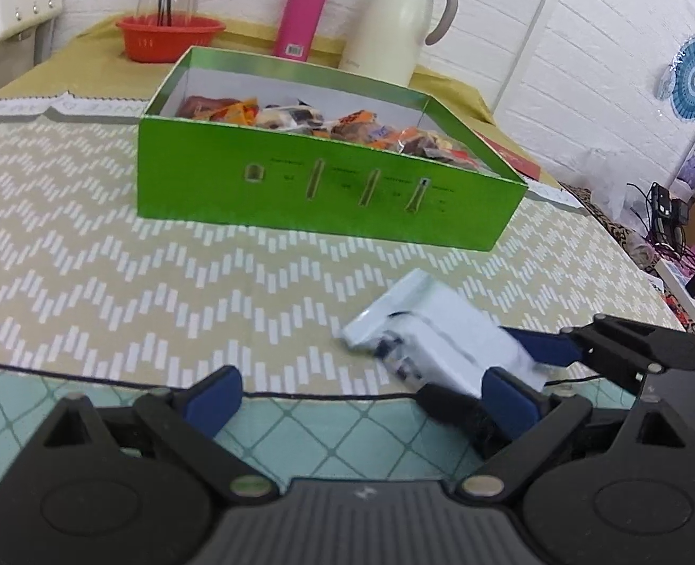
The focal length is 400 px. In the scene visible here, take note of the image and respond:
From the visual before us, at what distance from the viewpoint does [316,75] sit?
14.76 inches

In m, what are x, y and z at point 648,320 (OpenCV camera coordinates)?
(0.320, 0.043, 0.333)

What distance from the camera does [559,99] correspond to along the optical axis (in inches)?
30.89

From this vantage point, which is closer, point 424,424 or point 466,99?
point 424,424

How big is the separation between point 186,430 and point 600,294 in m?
0.39

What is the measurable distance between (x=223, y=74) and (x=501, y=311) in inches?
13.48

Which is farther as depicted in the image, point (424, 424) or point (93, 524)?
point (424, 424)

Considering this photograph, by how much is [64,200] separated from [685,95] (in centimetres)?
146.5

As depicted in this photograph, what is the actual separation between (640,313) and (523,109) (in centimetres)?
64.4

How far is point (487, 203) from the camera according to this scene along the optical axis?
28.0 centimetres

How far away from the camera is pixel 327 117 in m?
0.41

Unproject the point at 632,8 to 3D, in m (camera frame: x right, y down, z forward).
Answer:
(0.697, -0.683, 0.605)

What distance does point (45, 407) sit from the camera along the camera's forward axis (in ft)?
0.41

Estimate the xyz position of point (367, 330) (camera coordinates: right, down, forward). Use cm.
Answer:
(1.0, 2.5, 20.5)

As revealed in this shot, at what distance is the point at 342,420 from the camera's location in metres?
0.17

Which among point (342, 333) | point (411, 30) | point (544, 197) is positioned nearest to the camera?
point (342, 333)

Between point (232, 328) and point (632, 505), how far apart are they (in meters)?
0.18

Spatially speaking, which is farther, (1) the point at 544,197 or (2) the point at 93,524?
(1) the point at 544,197

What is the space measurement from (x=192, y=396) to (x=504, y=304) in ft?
0.76

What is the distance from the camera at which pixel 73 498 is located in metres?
0.05

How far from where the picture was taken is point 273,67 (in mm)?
358

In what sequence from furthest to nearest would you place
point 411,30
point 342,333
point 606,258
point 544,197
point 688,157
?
point 688,157, point 411,30, point 544,197, point 606,258, point 342,333

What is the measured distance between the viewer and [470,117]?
73.7 centimetres
